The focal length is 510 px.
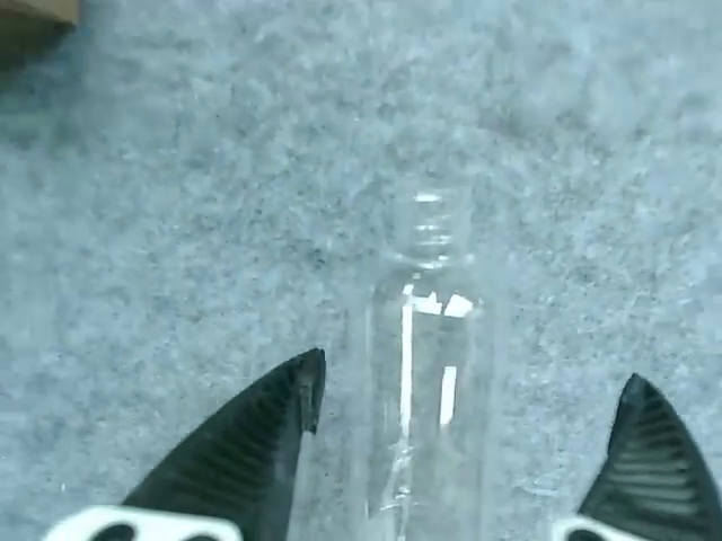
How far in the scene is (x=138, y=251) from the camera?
0.144 meters

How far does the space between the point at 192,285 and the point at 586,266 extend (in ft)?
0.378

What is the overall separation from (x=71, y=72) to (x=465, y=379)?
0.139 m

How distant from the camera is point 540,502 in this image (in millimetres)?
175

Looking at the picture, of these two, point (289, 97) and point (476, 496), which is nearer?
point (289, 97)

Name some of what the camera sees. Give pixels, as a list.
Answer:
- uncapped clear bottle (422, 360)

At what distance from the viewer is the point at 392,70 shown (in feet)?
0.433

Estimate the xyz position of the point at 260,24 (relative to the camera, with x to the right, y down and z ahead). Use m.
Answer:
(-0.028, -0.062, 0.128)

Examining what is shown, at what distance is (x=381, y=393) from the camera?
0.160 meters

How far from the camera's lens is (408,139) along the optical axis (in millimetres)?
137

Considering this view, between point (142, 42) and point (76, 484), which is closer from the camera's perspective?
point (142, 42)

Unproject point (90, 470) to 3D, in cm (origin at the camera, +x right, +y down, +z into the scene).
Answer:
(-9.1, 6.4, 16.4)

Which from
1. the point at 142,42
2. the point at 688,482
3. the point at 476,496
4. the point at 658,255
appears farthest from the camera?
the point at 476,496

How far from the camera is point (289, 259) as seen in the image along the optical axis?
0.146 m

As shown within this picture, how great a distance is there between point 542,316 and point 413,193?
55 mm

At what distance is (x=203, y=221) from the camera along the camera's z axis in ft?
0.466

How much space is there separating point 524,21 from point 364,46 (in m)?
0.041

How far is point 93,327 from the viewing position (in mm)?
150
